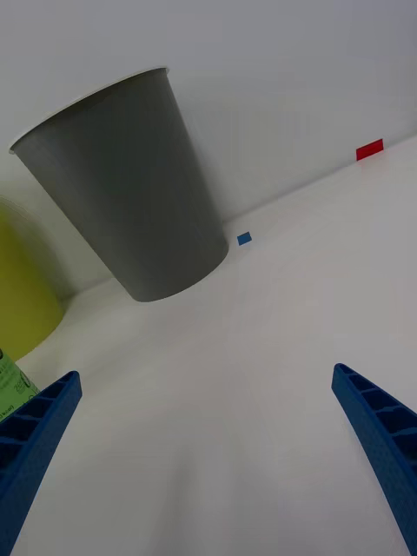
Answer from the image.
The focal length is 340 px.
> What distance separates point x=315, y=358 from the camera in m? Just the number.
0.231
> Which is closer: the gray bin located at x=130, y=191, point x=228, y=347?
point x=228, y=347
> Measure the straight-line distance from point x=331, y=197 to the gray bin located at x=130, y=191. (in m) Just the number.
0.275
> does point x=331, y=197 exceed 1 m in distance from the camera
No
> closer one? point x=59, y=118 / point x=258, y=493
point x=258, y=493
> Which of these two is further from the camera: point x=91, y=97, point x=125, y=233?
point x=125, y=233
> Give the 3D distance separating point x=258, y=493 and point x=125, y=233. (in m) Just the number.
0.293
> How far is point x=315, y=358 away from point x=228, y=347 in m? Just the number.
0.078
